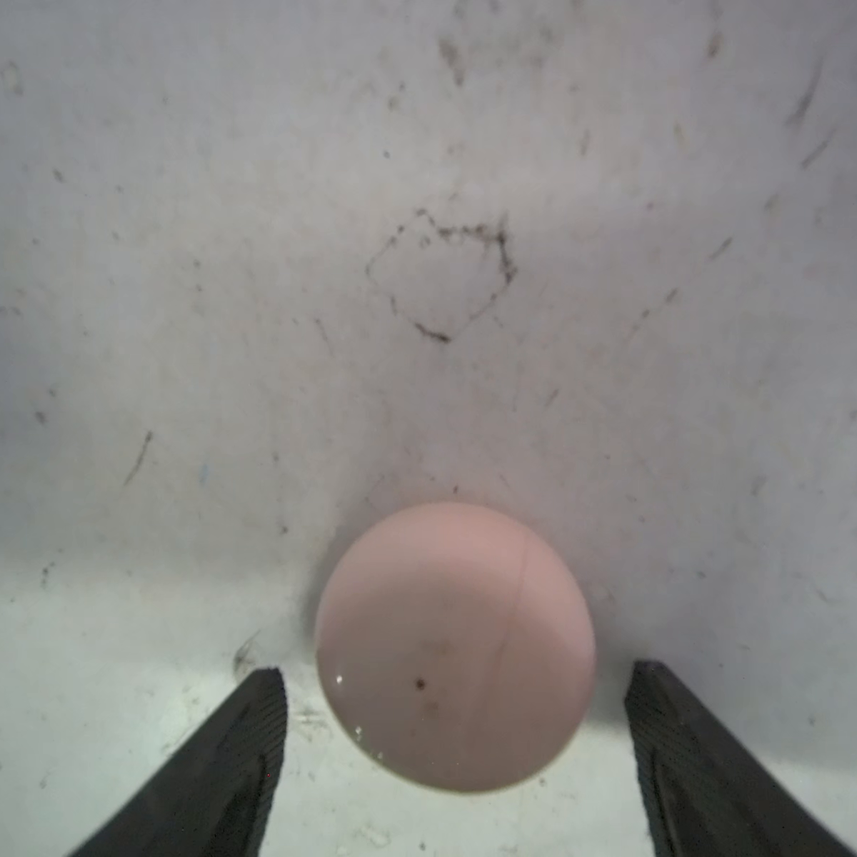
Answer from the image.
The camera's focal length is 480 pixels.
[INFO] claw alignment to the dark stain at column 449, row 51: Left 0 centimeters, up 10 centimeters
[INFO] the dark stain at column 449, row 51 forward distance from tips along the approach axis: 3 centimeters
